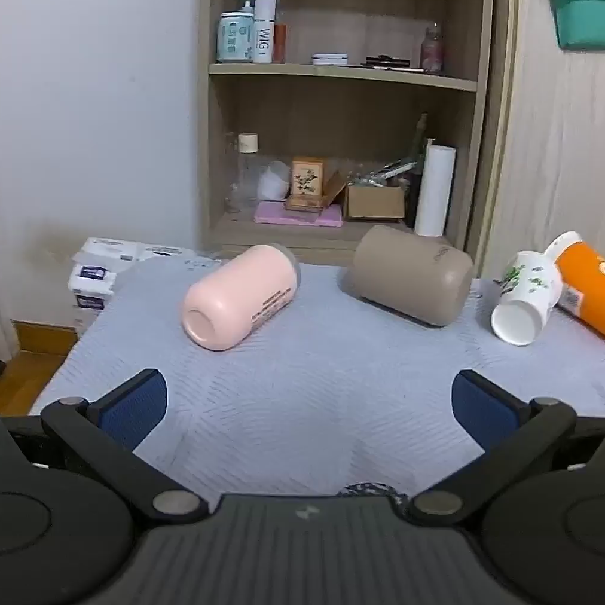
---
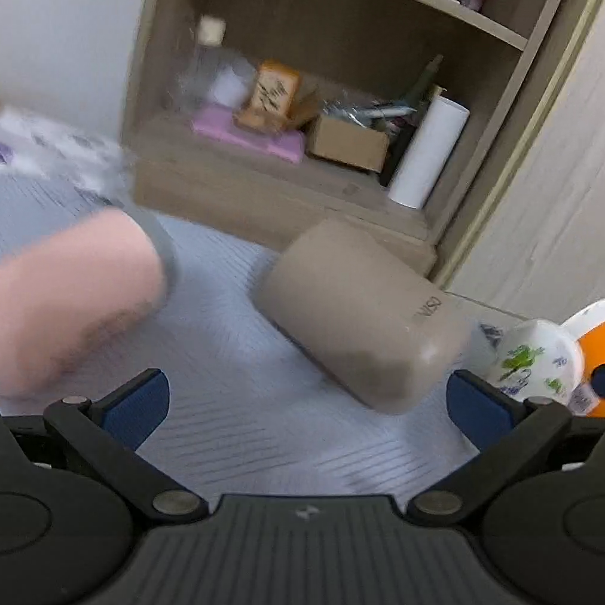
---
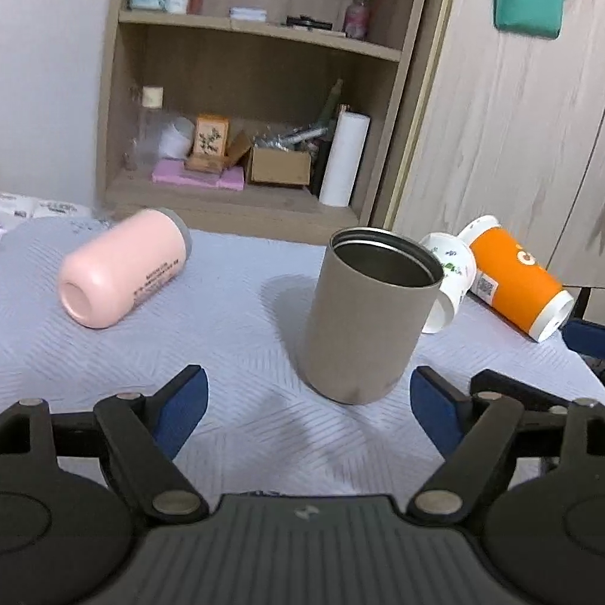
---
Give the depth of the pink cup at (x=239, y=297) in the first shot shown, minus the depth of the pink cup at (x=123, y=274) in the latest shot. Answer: 5.7cm
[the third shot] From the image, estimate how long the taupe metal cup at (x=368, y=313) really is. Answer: around 12.0cm
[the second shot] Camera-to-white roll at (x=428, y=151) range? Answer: around 63.0cm
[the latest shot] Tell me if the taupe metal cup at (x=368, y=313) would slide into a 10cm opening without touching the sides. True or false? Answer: true
